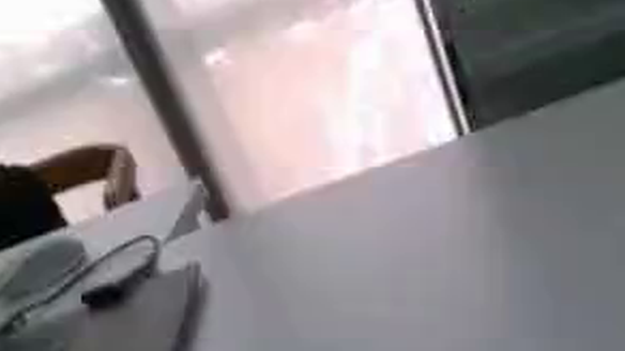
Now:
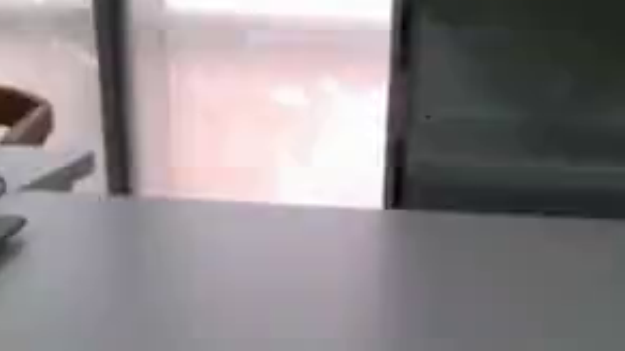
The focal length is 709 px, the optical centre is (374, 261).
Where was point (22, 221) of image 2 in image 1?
[197, 265]
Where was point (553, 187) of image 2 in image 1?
[609, 33]
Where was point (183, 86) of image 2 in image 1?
[226, 77]
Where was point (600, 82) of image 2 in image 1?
out of view
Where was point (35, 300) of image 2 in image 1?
[249, 330]
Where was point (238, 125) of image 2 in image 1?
[289, 91]
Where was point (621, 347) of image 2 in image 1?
out of view
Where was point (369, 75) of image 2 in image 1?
out of view
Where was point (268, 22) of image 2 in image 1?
out of view
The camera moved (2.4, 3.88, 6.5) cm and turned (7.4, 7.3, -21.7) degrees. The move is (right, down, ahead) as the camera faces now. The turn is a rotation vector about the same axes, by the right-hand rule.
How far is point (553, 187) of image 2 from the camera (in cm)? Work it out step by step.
In image 1: (609, 33)
Lens distortion: small
Corrected for the turn = (609, 33) rotated by (-7.4, -7.3, 21.7) degrees = (556, 214)
Parallax in y = 214 - 187 = 27 px
Pixels from centre = 214 - 261 = -47 px
Depth = (focal length * move down - pixels from centre * move ahead) / parallax = (709 * 3.88 - (-47) * 6.5) / 27 = (2750.92 - (-305.5)) / 27 = 3056.42 / 27 = 113.2 cm
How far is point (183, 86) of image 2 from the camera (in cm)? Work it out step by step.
In image 1: (226, 77)
Lens distortion: small
Corrected for the turn = (226, 77) rotated by (-7.4, -7.3, 21.7) degrees = (199, 108)
Parallax in y = 108 - 86 = 22 px
Pixels from centre = 108 - 261 = -153 px
Depth = (focal length * move down - pixels from centre * move ahead) / parallax = (709 * 3.88 - (-153) * 6.5) / 22 = (2750.92 - (-994.5)) / 22 = 3745.42 / 22 = 170.2 cm
